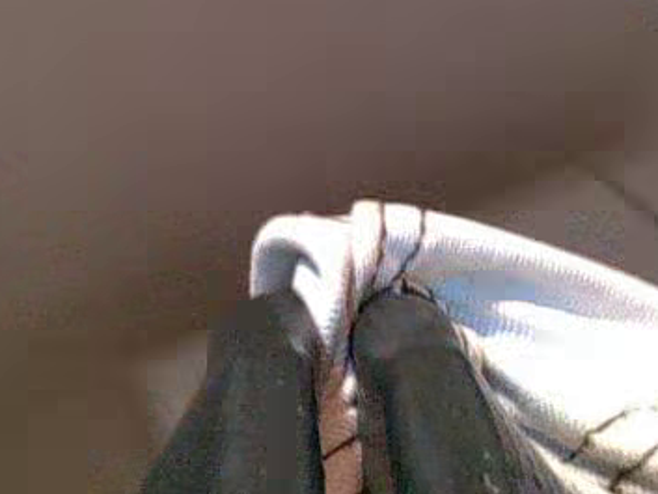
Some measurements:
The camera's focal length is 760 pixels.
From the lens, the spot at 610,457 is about 10.1 centimeters away.
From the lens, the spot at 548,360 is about 10.9 centimeters away.
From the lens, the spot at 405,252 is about 10.2 centimeters away.
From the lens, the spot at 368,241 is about 9.8 centimeters away.
